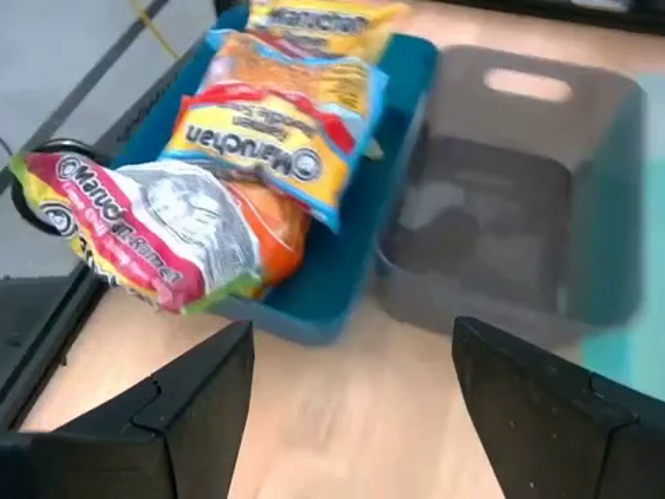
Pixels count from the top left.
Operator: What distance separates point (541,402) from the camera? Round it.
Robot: 7 cm from the camera.
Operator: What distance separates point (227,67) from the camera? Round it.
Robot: 30 cm from the camera.
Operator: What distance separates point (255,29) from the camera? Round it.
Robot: 35 cm from the camera.
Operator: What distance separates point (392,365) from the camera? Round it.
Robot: 29 cm from the camera.
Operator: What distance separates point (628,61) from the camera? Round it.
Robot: 43 cm from the camera.
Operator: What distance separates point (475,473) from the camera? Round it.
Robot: 26 cm from the camera.
